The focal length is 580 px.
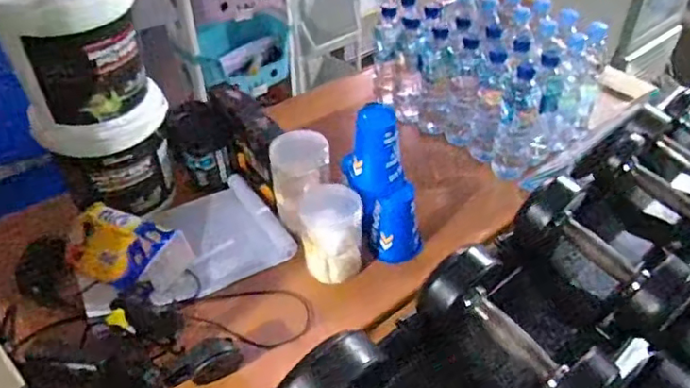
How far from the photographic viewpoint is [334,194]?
886 mm

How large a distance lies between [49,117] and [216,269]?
1.048ft

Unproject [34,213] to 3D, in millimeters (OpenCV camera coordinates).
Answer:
(-507, 32, 983)

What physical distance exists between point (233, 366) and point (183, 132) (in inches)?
18.07

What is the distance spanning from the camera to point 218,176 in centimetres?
102.8

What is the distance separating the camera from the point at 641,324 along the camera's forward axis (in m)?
0.75

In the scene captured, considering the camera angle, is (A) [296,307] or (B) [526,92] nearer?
(A) [296,307]

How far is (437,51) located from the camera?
1.06 metres

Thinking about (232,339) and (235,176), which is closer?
(232,339)

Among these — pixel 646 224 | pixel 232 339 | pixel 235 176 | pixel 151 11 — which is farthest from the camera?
pixel 151 11

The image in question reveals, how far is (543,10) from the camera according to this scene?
108.7 centimetres

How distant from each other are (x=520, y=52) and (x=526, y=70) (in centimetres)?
9.0

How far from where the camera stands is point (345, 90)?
1945 mm

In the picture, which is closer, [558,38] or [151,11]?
[558,38]

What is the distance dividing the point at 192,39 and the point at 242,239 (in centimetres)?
102.5

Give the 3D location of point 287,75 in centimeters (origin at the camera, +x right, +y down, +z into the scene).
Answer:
(-19.8, -41.7, 202.9)

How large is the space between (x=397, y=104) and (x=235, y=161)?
14.47 inches

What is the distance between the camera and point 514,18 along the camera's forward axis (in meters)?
1.09

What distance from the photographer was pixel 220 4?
5.648ft

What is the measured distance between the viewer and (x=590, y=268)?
2.556 feet

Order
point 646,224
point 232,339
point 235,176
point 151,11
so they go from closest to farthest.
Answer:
point 232,339 < point 646,224 < point 235,176 < point 151,11

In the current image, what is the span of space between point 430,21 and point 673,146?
1.668 ft

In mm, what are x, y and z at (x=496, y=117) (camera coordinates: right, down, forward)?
(270, -137, 1011)
